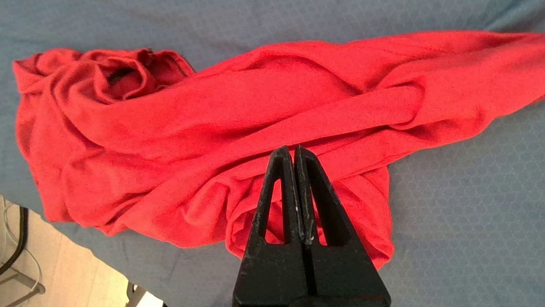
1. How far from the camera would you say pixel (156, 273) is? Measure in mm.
Maybe 317 mm.
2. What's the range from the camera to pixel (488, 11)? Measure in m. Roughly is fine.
0.20 m or so.
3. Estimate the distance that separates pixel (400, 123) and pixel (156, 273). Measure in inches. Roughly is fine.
Looks like 12 in.
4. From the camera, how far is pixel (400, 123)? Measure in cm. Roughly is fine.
20 cm, roughly.
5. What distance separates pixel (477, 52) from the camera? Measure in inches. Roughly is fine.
Close to 7 in.
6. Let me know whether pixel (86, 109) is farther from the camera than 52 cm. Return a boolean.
false
